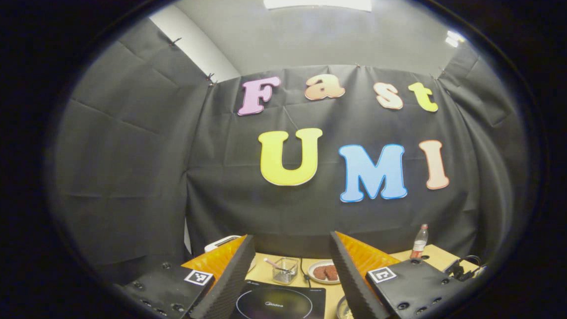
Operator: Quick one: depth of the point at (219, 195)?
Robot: 82.6 cm
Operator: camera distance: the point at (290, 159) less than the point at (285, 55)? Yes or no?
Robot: Yes
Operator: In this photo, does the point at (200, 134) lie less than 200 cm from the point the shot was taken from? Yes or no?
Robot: Yes
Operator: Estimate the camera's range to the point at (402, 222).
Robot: 57.8 cm
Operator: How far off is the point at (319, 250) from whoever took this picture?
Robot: 66.5 cm
